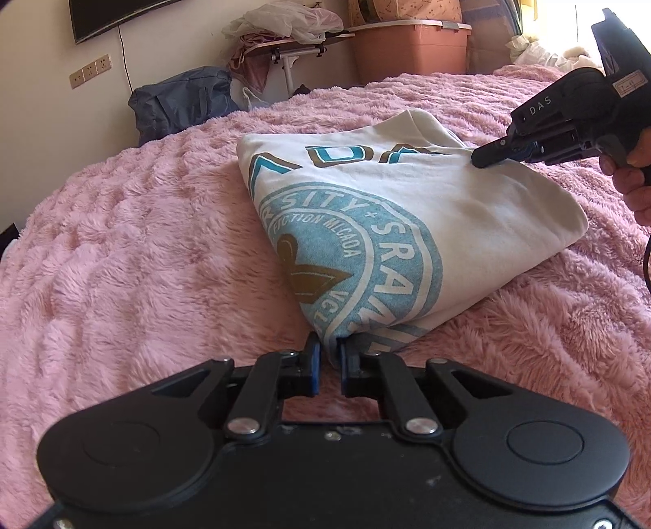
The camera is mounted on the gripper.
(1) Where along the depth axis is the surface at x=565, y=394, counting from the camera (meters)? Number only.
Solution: 0.115
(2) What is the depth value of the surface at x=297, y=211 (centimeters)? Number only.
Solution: 19.9
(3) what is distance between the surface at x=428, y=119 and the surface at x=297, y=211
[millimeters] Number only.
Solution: 234
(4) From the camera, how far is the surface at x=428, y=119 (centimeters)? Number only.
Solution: 32.5
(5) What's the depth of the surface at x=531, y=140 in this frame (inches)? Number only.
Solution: 6.5
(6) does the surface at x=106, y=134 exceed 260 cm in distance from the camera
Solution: no
